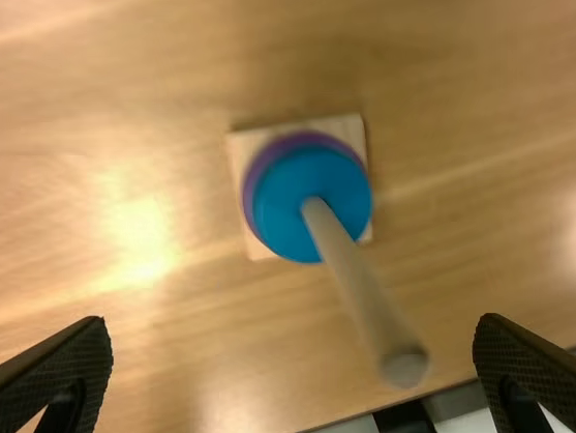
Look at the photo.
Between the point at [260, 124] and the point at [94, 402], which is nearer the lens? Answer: point at [94, 402]
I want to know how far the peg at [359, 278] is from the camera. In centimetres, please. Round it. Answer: 14
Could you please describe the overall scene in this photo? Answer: A square wooden base with an upright rod stands on a shiny wooden surface, with a blue disc and a purple disc stacked around the rod. Two dark, textured gripper fingers reach in from the lower left and lower right corners, and light is reflected on the surface.
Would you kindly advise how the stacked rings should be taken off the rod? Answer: Lift them straight up along the rod.
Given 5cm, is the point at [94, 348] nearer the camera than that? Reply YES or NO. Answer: NO
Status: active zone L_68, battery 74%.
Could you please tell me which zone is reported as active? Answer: The active zone is L_68.
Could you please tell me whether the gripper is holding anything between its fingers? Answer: No, it isn't.
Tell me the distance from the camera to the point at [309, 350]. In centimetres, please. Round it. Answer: 32
